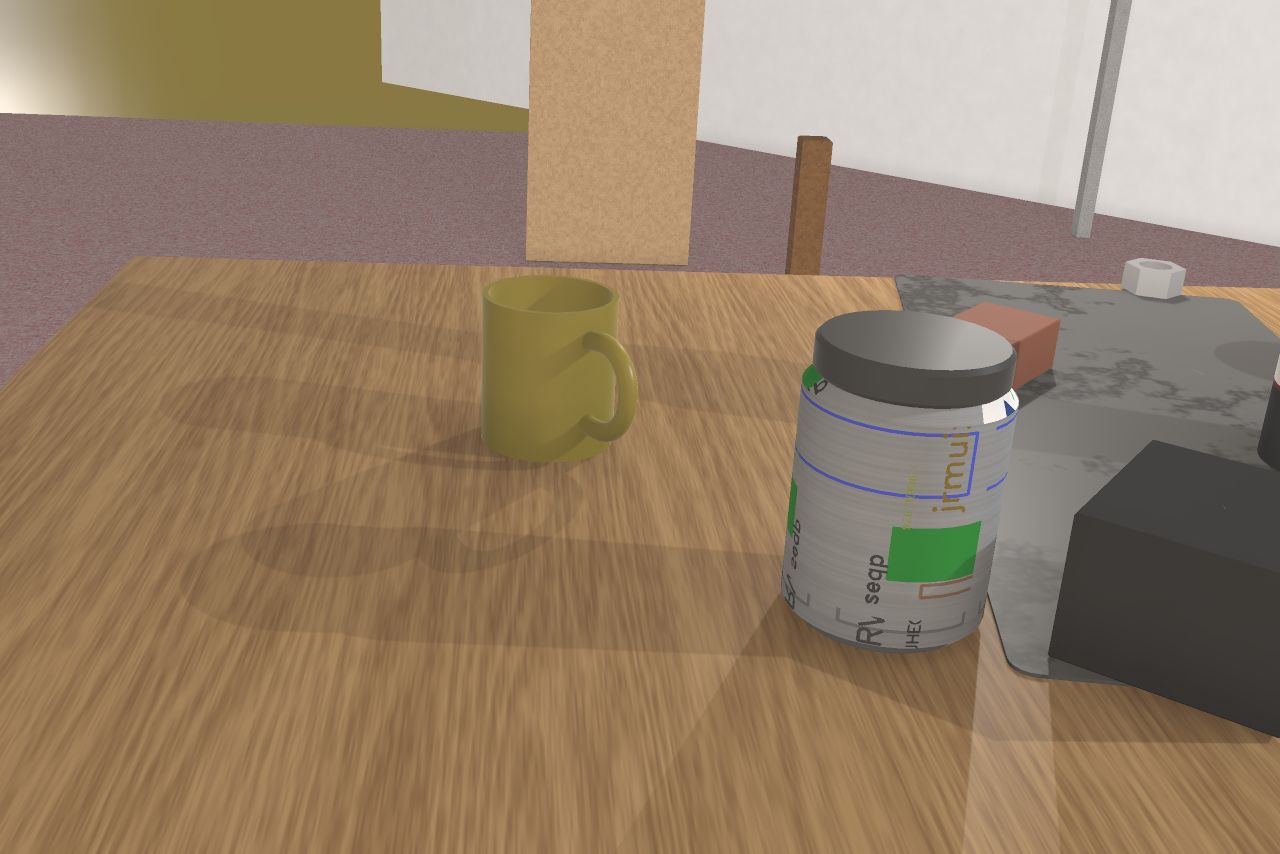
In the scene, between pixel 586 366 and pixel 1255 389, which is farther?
pixel 1255 389

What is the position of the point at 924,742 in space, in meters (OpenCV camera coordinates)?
(0.100, 0.111, 0.477)

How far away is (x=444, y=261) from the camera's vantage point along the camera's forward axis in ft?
11.11

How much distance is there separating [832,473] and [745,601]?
0.08 metres

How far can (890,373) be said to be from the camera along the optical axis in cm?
48.9

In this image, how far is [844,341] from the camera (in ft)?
1.68

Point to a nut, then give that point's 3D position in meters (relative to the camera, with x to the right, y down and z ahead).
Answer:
[1153, 278], at (0.388, -0.112, 1.027)

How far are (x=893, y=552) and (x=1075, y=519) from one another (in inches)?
2.74

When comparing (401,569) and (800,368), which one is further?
(800,368)

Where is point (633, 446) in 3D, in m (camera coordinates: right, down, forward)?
(-0.003, 0.010, 0.712)

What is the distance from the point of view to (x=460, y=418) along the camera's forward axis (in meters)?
0.74

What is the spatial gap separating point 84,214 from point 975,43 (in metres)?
2.78

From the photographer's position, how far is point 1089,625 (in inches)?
20.39

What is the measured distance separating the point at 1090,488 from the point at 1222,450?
0.11 meters

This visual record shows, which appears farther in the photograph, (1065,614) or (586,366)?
(586,366)

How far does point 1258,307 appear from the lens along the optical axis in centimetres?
102.7

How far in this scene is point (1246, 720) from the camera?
492 mm

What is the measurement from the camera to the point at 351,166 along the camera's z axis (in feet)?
14.41
